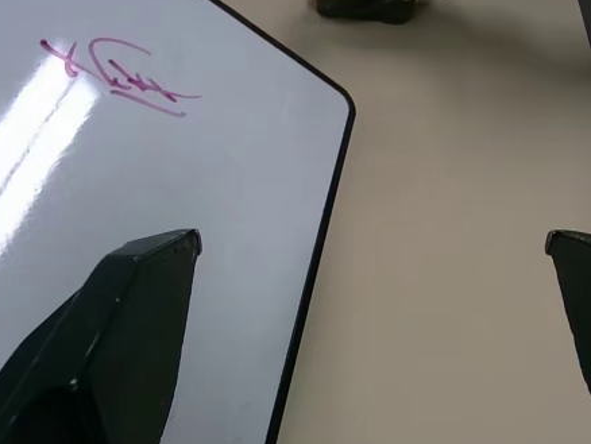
The spot at (23, 7) further away than the spot at (336, 177)? Answer yes or no.
no
The spot at (444, 56) further away than the spot at (242, 66)? Answer yes or no.
yes
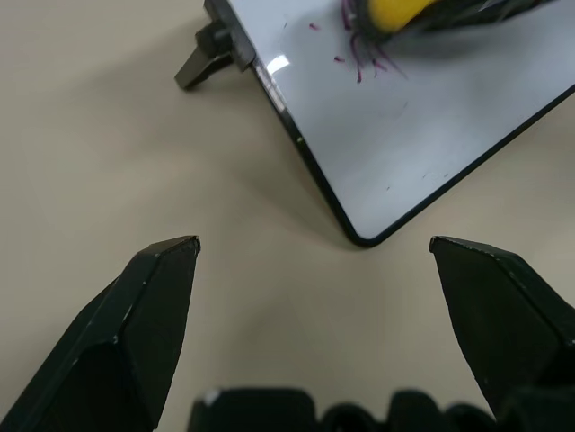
The spot at (321, 178) further away than the spot at (522, 328)? Answer yes or no.
yes
The spot at (188, 259) further away than the spot at (499, 383)? Answer yes or no.
yes
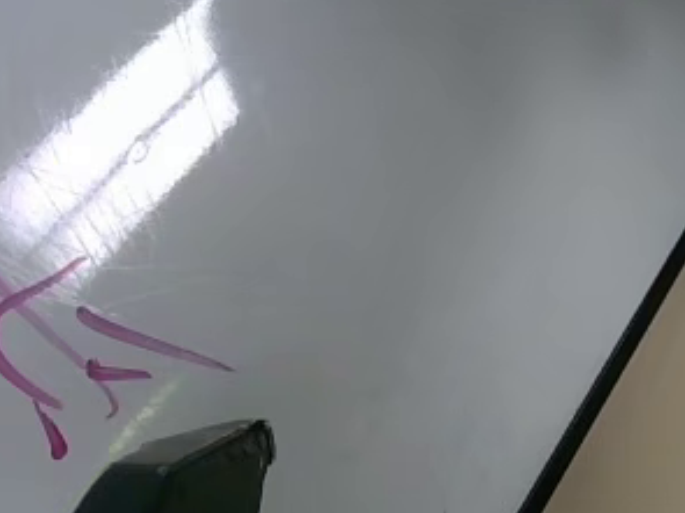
The spot at (486, 507) further away than the spot at (565, 138)? Answer yes or no.
no
The spot at (5, 372) further away than the spot at (330, 228)? Answer yes or no.
no
